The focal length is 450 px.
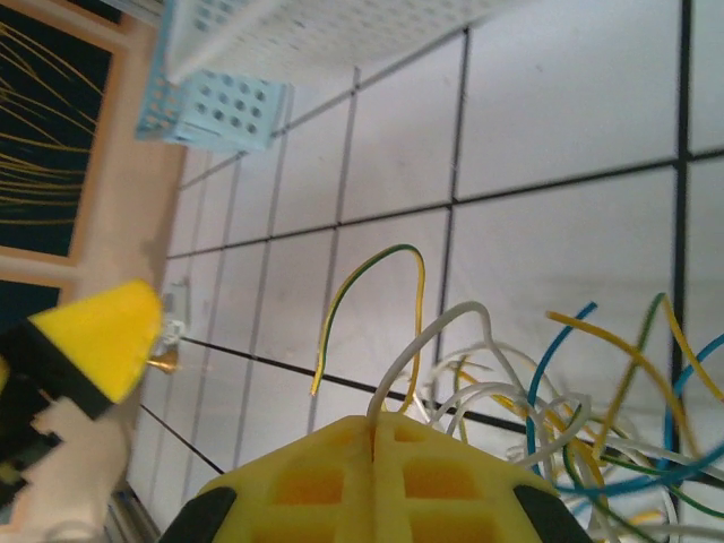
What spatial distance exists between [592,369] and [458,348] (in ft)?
0.20

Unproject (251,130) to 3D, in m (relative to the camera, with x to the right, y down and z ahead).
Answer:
(-0.098, -0.130, 0.398)

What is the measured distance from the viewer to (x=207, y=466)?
40.0 cm

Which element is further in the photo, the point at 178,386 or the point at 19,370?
the point at 178,386

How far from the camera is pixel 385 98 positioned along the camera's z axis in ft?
0.94

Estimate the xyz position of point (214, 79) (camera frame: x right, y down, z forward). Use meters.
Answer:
(-0.121, -0.161, 0.365)

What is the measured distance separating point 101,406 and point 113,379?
0.054 feet

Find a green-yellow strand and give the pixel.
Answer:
[420,290]

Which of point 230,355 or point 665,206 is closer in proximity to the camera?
point 665,206

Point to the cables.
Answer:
(588, 395)

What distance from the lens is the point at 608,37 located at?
6.98 inches

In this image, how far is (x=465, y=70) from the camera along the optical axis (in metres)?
0.24

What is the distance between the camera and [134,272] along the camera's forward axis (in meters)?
0.66

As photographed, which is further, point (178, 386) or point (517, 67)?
point (178, 386)

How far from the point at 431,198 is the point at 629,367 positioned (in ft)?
0.41

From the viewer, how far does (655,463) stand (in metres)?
0.14

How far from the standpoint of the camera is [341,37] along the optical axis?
249 mm

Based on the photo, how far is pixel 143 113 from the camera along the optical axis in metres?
0.51

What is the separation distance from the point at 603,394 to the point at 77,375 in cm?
23.4
